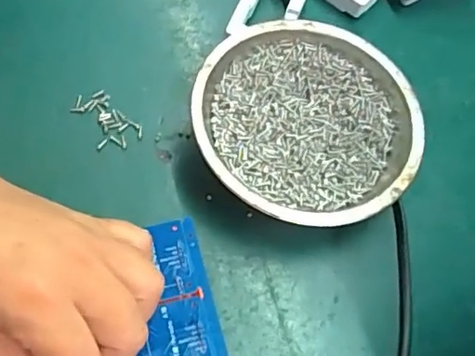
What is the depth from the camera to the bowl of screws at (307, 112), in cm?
32.3
